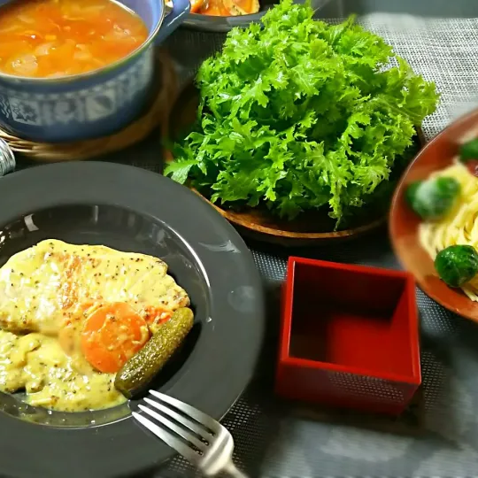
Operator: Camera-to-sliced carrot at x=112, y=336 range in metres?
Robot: Around 0.454 m.
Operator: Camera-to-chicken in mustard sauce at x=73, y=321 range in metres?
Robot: Around 0.466 m.
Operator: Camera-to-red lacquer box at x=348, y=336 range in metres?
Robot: Around 0.475 m.
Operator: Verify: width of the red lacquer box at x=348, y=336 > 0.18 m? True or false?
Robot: False.
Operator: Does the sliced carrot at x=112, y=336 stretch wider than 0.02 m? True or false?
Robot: True.
